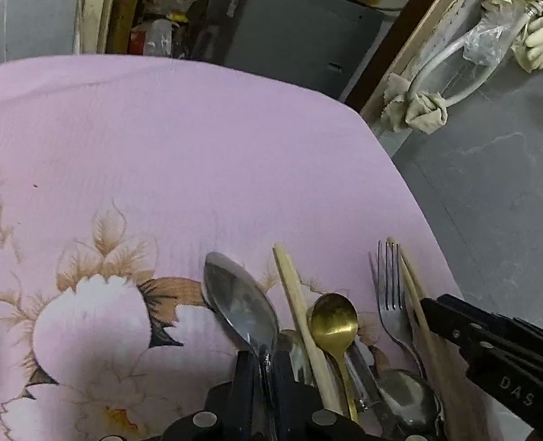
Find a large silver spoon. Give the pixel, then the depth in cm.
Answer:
(240, 299), 12.7 cm

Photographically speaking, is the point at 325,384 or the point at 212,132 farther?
the point at 212,132

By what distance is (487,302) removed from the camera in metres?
0.54

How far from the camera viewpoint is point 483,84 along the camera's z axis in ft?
1.83

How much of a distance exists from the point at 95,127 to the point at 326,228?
163mm

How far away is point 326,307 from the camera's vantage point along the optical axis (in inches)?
5.12

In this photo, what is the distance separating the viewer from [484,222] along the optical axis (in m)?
0.57

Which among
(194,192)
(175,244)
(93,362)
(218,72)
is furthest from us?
(218,72)

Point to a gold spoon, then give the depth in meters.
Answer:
[333,316], 0.128 meters

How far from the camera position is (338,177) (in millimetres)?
235

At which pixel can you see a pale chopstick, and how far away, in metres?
(301, 319), 0.133 metres

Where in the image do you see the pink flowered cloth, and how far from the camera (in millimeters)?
[168, 147], 179 millimeters

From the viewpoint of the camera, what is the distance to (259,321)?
0.405ft

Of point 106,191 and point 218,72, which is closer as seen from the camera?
point 106,191

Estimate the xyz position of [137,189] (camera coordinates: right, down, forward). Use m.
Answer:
(-0.069, -0.019, 0.149)

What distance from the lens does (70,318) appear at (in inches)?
3.71

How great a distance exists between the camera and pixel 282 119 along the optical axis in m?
0.26

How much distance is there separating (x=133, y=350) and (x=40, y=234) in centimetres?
7.2

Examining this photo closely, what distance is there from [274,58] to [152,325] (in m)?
1.01

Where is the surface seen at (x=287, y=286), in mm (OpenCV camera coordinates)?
(8, 33, 147)

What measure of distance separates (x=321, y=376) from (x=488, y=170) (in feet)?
2.25

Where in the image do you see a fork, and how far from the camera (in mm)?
(392, 294), 176 mm
